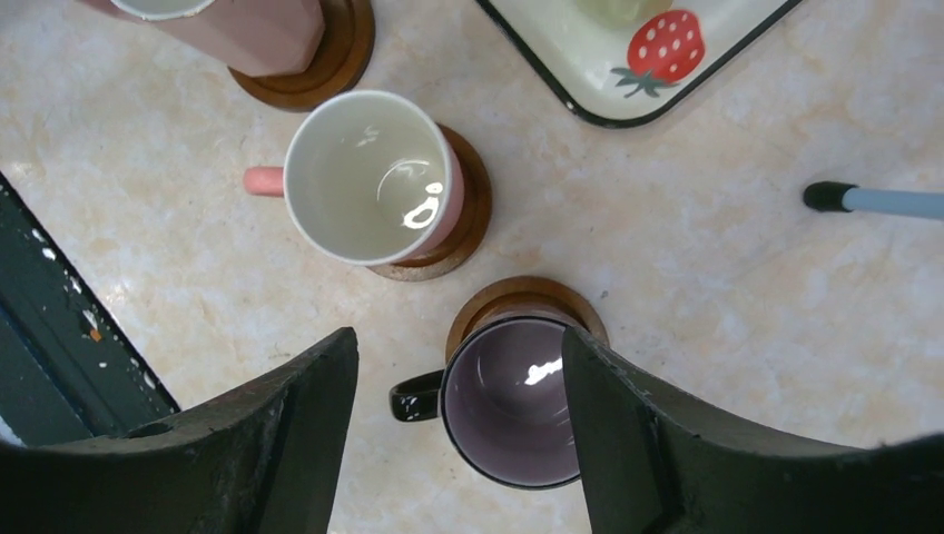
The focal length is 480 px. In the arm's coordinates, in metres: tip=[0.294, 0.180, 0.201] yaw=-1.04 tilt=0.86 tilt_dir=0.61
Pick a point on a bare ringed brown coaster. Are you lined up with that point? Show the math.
Bare ringed brown coaster: pixel (522, 289)
Where the gripper would land if lowered straight down: (487, 297)
Error right in the picture ≈ 0.024 m
Error up in the picture ≈ 0.006 m
Picture right, in the arm's axes = (cos(yaw), sin(yaw)) = (cos(-1.04), sin(-1.04)) = (0.506, -0.862)
Picture up, in the arm's axes = (-sin(yaw), cos(yaw)) = (0.862, 0.506)
Move = error right * picture right + error up * picture up = 0.024 * (0.506, -0.862) + 0.006 * (0.862, 0.506) = (0.017, -0.018) m
New position = tip + move = (0.294, 0.180) + (0.017, -0.018) = (0.311, 0.162) m
Distance to move = sqrt(0.017^2 + (-0.018)^2) = 0.025 m
Lined up (within 0.02 m)? 0.025 >= 0.02, so no
